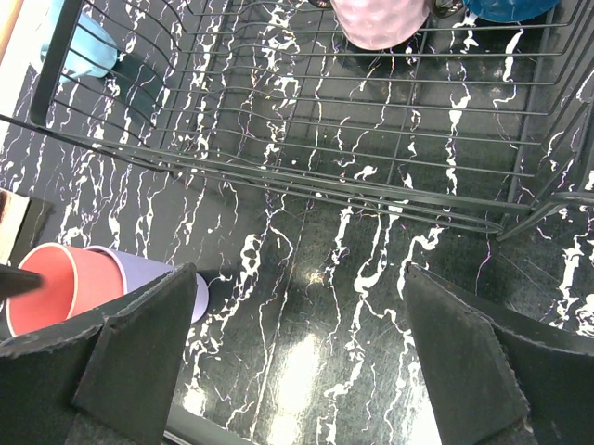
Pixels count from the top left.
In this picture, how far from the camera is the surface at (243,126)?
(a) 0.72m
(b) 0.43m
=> b
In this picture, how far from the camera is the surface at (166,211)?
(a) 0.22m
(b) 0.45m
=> b
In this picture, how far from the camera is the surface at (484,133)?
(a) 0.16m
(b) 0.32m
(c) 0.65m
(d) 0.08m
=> b
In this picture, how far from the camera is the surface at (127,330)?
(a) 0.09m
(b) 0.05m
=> a
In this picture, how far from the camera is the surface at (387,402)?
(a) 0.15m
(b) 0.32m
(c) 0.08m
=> b
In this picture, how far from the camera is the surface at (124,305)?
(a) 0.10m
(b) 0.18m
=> a
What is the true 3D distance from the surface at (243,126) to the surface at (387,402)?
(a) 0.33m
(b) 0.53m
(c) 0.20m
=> a
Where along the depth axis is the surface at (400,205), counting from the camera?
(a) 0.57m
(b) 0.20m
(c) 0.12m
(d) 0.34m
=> d
